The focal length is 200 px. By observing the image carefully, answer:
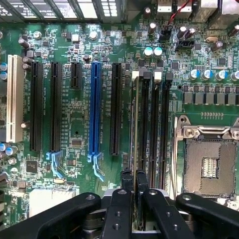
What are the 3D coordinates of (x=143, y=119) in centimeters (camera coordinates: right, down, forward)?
(2.4, 0.0, 19.5)

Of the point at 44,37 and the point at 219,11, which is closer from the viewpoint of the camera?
the point at 219,11

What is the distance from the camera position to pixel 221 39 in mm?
194

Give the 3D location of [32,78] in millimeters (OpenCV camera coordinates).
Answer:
(-86, -41, 193)

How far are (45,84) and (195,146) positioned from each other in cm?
16.5

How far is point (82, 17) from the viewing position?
0.192 metres

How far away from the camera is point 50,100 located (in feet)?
0.640

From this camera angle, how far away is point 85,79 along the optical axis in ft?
0.659

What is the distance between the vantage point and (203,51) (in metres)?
0.195

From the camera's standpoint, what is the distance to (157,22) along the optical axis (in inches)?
7.72

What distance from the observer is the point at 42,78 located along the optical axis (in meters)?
0.202

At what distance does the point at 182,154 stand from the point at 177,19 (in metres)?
0.134

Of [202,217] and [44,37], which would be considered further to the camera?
[44,37]

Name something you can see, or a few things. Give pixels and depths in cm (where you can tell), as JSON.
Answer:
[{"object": "motherboard", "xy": [77, 124], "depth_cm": 20.2}, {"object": "ram", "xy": [136, 124]}, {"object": "empty processor socket", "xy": [212, 165], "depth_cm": 19.5}]

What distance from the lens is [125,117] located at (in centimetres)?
19.9

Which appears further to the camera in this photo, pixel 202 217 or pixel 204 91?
pixel 204 91

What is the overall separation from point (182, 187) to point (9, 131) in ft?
0.592

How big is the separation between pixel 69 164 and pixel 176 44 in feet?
0.529
